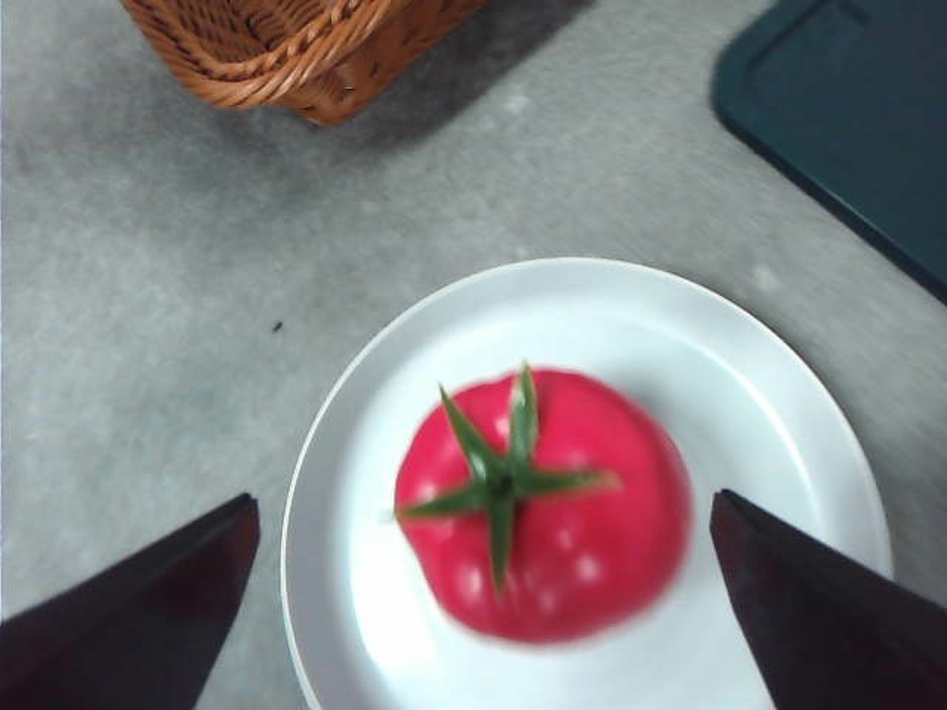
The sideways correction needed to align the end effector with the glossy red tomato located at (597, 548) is 0.03m to the right.
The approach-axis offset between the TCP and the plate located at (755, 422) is 0.09m.
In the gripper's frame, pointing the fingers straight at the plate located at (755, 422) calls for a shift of 0.09m to the right and 0.03m down.
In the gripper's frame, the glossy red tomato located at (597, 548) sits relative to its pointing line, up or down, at 0.03m down.
